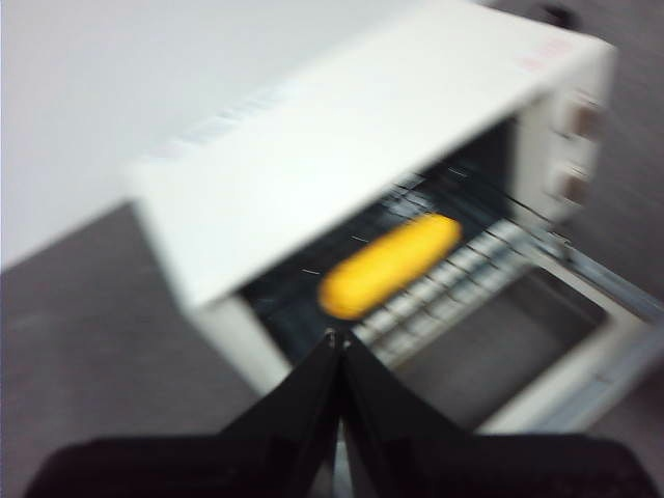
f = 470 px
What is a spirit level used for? It is used to check whether a surface is perfectly horizontal or vertical.
i need the depth for the spot at (264, 137)
Reply in plain English. The depth is 393 mm.
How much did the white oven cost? The photo can't tell that.
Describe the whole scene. A white toaster oven with two brownish knobs sits on a dark grey surface with its door open. A yellow-orange, elongated object rests on the rack inside. The dark gripper shows at the bottom of the blurry photo.
Work out how far the corn at (389, 266) is from the spot at (260, 189). Reply in plain English. Approximately 122 mm.
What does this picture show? A blurry view from a gripper camera shows a white toaster oven with its door open and a yellow-orange, corn-shaped object inside.
